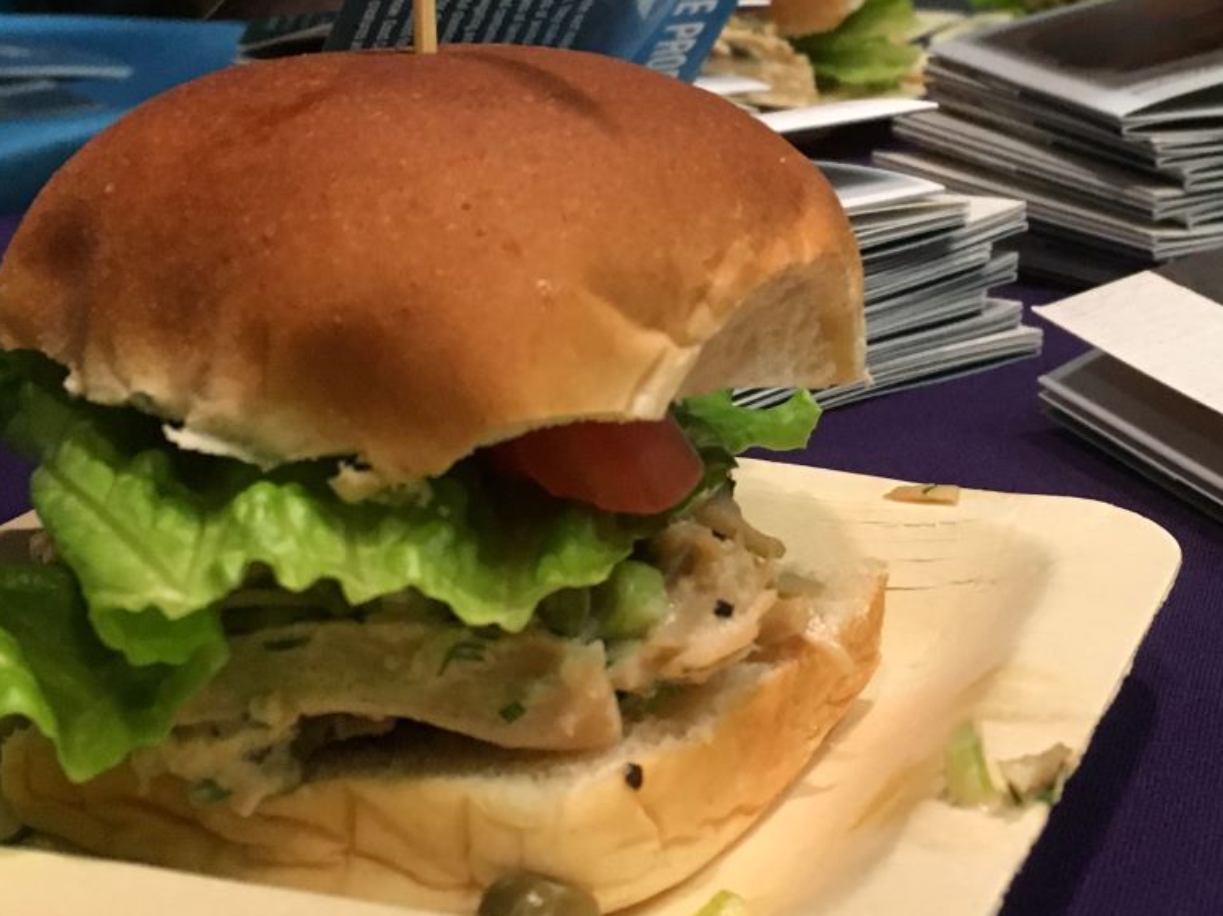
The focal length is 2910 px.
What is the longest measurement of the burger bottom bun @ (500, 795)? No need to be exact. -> It's 3 inches long.
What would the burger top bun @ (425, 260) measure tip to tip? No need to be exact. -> Probably 3 inches.
